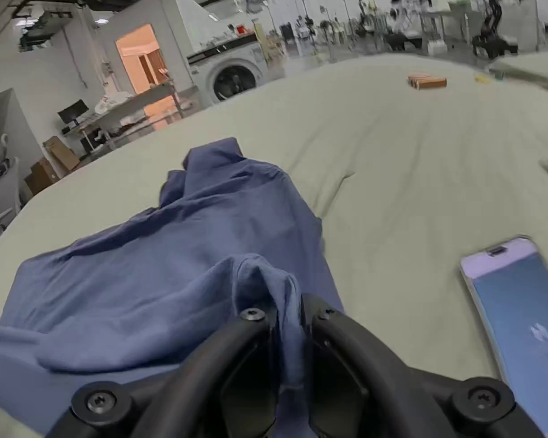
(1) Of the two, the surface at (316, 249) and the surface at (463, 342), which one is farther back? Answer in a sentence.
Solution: The surface at (316, 249) is the farther one.
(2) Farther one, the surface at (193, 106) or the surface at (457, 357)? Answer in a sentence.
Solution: The surface at (193, 106) is more distant.
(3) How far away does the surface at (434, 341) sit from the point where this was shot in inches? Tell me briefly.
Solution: 5.3 inches from the camera.
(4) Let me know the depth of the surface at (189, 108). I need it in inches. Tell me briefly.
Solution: Maybe 178.7 inches.
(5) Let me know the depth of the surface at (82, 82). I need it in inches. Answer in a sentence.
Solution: Its depth is about 183.3 inches.
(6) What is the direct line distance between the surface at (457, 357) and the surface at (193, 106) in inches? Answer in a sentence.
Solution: The distance is about 211.9 inches.
